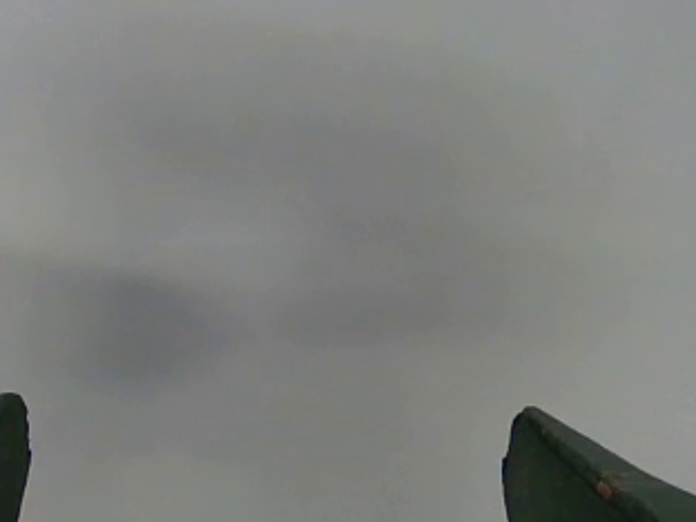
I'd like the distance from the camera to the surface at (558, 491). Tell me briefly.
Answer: The surface at (558, 491) appears at a camera distance of 11.8 cm.
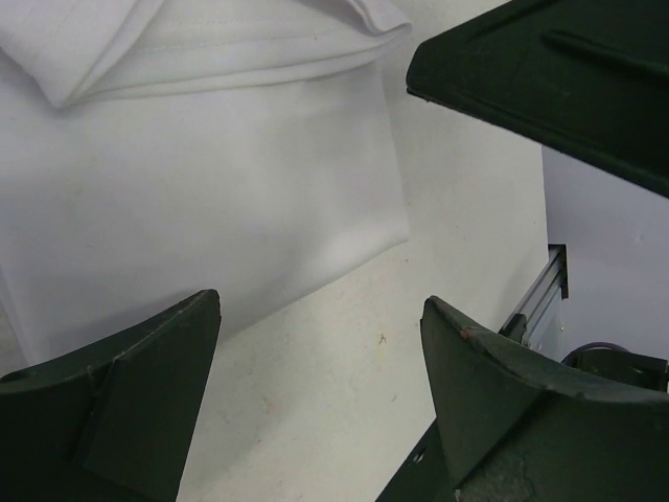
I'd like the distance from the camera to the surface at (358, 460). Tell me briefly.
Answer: The surface at (358, 460) appears at a camera distance of 26.9 cm.
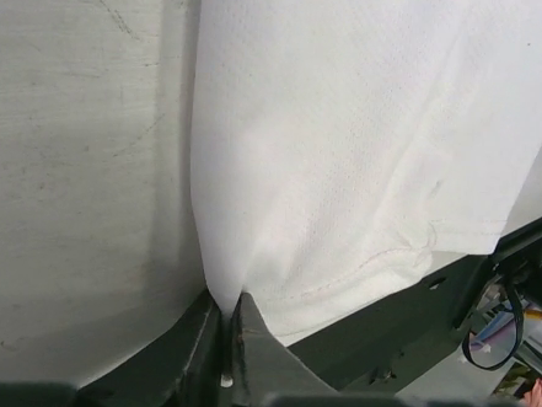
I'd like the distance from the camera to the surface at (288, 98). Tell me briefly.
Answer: The surface at (288, 98) appears at a camera distance of 12.4 cm.
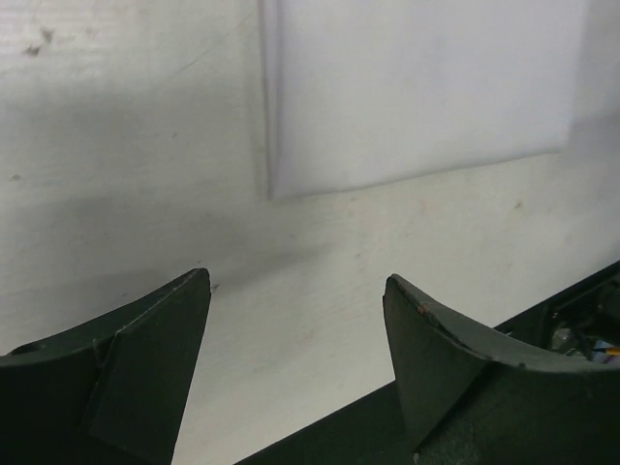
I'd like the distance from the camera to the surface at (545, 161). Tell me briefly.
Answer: The surface at (545, 161) appears at a camera distance of 28.3 cm.
